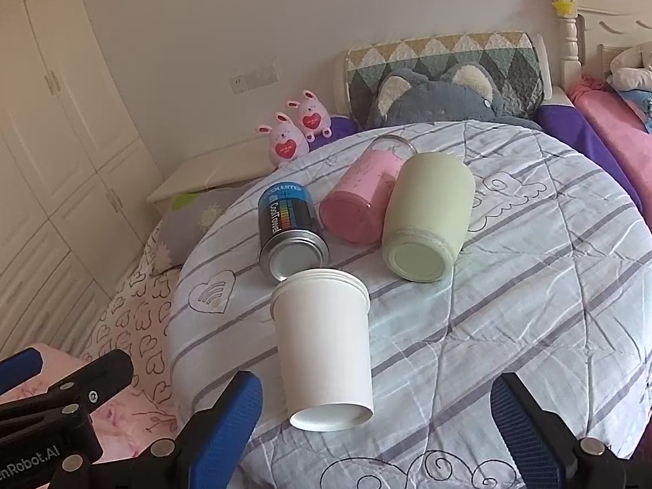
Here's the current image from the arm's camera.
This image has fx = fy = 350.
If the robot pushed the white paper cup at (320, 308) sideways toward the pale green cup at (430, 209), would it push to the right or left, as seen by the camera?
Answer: Right
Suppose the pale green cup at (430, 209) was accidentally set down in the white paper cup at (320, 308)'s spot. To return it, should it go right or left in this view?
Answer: Right
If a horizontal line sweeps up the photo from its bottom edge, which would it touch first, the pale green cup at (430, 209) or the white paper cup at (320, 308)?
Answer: The white paper cup
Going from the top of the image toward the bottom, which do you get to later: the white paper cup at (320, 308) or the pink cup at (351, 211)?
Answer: The white paper cup
